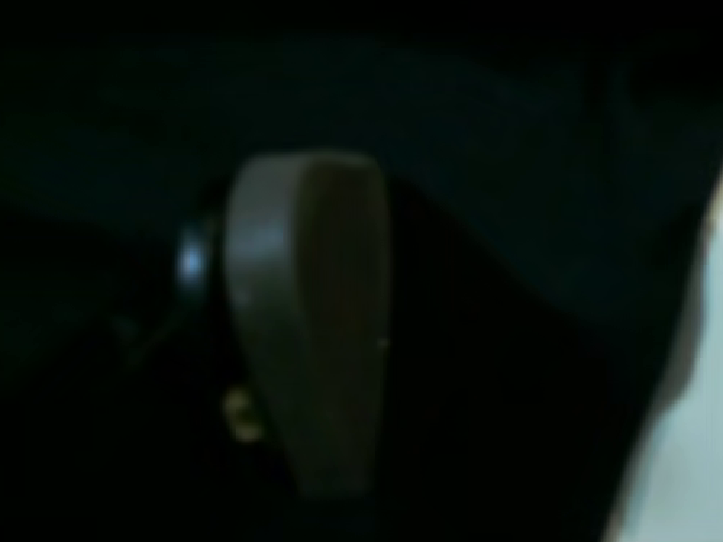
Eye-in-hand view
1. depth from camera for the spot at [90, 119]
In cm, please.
13.2 centimetres.
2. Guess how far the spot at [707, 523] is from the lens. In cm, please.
11.9 centimetres.
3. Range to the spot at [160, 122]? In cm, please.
13.2 centimetres.
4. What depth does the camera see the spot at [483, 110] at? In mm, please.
123 millimetres.
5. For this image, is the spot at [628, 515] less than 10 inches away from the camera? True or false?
True.
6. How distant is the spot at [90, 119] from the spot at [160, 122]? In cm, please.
1.0 centimetres.
